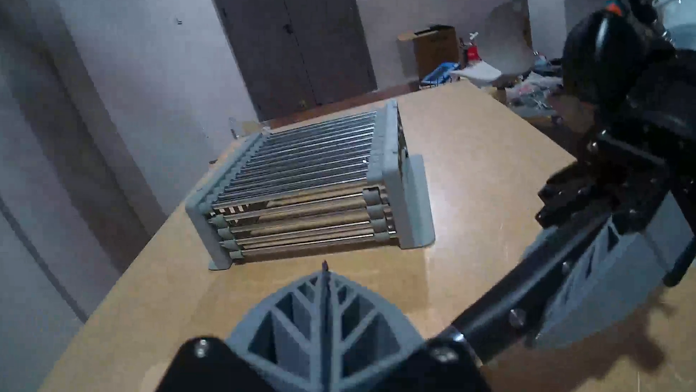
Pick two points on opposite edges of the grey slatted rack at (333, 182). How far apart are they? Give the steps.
Real size: about 30.1 cm
Opposite edges: (185, 206), (424, 170)
Apparent size = sqrt((424 - 185)^2 + (206 - 170)^2) = 242 px
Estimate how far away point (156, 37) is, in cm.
228.1
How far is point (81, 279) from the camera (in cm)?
150.5
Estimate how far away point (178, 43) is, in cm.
298.1
